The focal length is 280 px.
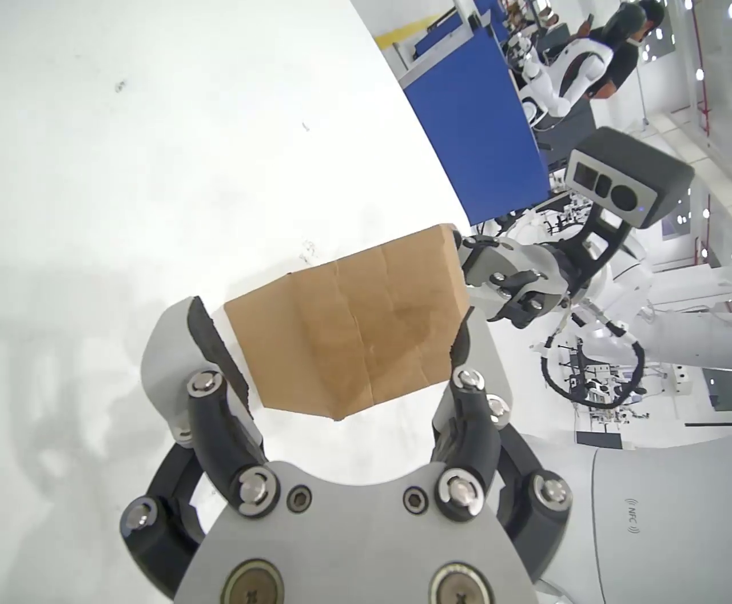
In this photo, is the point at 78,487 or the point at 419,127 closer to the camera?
the point at 78,487

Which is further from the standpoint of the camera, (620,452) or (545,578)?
(620,452)

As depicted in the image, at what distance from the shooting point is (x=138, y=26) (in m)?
0.168

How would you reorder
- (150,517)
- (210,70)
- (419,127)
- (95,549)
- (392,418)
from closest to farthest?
1. (150,517)
2. (95,549)
3. (210,70)
4. (392,418)
5. (419,127)

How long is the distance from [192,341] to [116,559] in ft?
0.462

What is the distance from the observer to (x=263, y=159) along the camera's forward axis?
23.1cm

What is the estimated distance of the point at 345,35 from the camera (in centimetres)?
36.0

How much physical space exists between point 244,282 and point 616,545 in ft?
1.606

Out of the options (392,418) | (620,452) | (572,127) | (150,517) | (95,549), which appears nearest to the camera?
(150,517)

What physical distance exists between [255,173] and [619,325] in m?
0.337

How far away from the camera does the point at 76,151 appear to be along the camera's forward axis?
137 millimetres

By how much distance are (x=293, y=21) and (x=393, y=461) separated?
497mm

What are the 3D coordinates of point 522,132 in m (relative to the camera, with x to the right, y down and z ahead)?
(0.556, -0.592, 0.880)

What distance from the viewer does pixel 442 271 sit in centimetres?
14.4

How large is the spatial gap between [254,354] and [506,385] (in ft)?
0.489

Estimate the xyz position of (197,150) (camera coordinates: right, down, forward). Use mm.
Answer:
(-114, -113, 189)

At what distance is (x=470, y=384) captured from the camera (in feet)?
0.274

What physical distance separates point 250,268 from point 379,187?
22.5cm

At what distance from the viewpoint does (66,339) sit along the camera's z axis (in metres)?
0.125

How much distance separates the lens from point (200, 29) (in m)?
0.202

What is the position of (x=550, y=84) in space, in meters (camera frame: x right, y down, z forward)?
(1.206, -1.395, 1.578)

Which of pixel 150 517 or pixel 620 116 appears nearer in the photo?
pixel 150 517

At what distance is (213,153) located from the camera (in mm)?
198
